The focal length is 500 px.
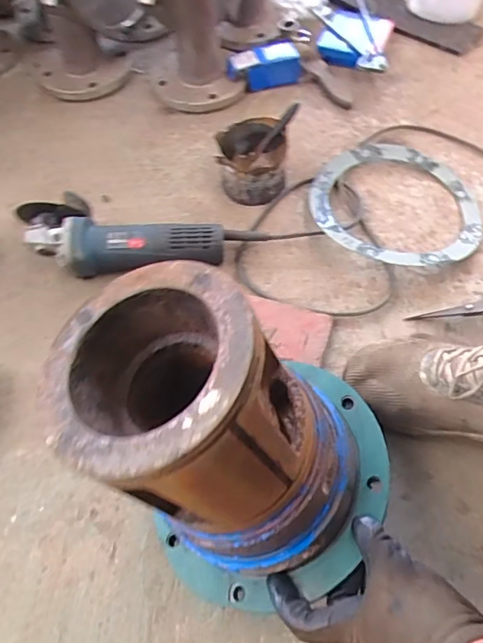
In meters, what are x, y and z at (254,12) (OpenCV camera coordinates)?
(0.024, -0.577, 0.941)

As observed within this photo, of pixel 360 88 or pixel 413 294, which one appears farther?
pixel 360 88

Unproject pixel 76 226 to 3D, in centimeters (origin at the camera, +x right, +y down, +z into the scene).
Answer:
(-21.6, -12.5, 66.2)

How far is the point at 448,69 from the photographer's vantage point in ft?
2.956

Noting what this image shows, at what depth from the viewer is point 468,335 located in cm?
63.7

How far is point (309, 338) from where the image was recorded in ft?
2.067

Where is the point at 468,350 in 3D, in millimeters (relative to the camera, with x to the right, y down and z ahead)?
(242, 31, 537)

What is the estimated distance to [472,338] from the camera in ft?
2.085

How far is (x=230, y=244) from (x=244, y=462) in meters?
0.450

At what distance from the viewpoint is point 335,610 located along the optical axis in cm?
41.0

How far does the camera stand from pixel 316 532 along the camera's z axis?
429 mm

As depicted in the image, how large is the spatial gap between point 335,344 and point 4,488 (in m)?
0.428

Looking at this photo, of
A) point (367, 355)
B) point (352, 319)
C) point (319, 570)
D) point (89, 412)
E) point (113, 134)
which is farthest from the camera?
point (113, 134)

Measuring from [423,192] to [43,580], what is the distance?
2.335 feet

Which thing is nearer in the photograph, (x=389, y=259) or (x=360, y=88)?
(x=389, y=259)

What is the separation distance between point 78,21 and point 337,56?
45.5 cm

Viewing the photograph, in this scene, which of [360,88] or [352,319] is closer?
[352,319]

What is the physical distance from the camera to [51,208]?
26.51 inches

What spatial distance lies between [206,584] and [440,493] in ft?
0.863

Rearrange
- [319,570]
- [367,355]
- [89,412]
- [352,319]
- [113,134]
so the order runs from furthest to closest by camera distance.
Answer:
[113,134] → [352,319] → [367,355] → [319,570] → [89,412]

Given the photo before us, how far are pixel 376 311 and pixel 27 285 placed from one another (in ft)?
1.588

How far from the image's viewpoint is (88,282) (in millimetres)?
707

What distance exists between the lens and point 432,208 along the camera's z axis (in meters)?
0.749
